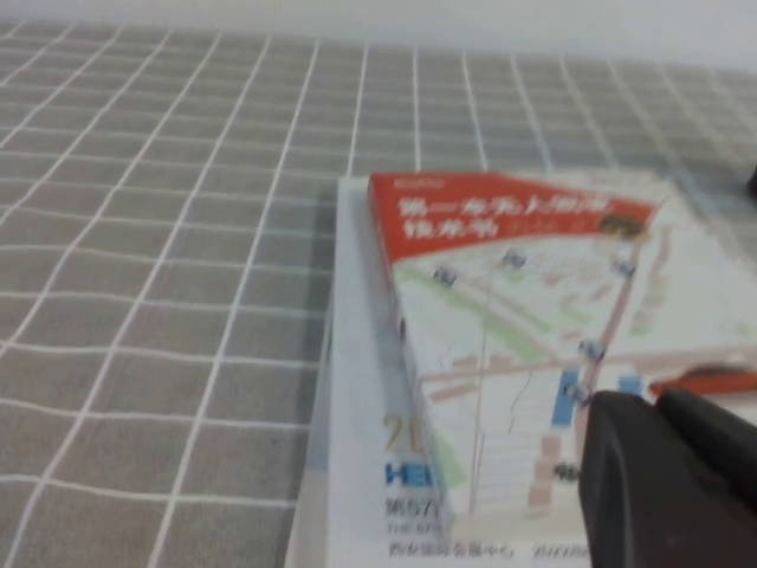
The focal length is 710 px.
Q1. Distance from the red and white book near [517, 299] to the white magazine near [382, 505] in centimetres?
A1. 11.9 centimetres

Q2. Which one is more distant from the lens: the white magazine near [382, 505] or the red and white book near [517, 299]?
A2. The red and white book

